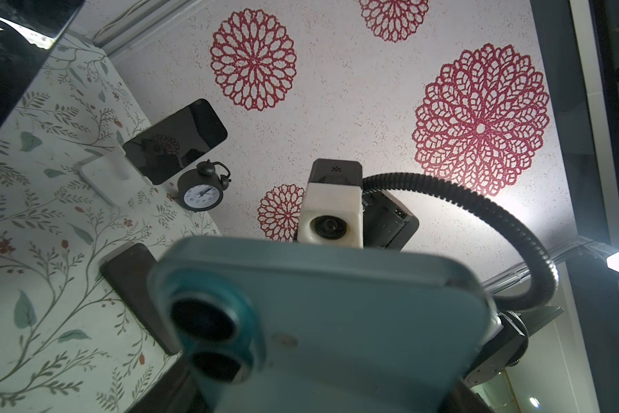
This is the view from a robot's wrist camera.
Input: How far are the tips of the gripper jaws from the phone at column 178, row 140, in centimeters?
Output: 38.9 centimeters.
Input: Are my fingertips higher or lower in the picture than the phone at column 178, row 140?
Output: Lower.
